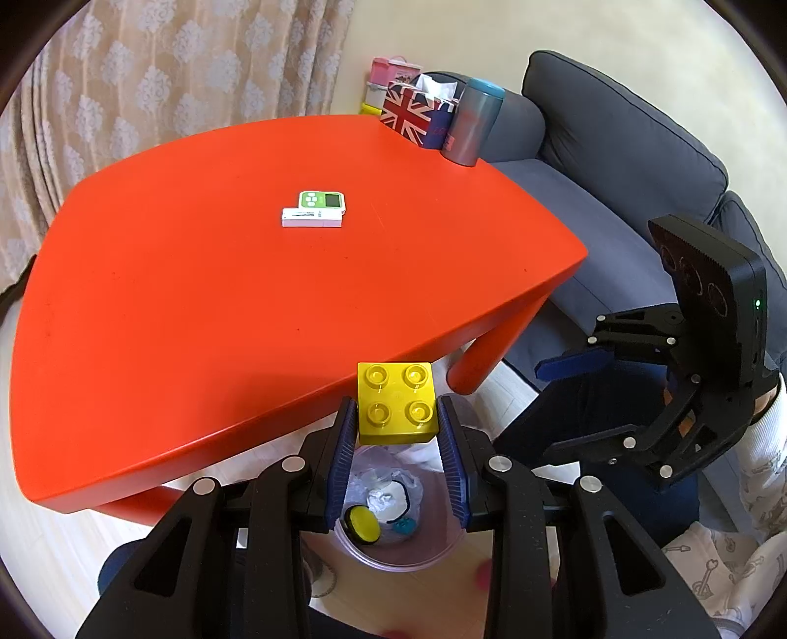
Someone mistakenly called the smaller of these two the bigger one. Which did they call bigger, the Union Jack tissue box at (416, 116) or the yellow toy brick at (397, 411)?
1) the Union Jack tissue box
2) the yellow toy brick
2
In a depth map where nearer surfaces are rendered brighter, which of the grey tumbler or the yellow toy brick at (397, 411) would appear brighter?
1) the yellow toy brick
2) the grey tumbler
1
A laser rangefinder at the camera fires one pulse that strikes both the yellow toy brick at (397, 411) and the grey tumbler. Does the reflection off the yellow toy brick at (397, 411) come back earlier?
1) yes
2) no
1
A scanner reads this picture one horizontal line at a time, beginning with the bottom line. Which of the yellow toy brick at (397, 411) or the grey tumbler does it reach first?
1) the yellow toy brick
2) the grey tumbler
1
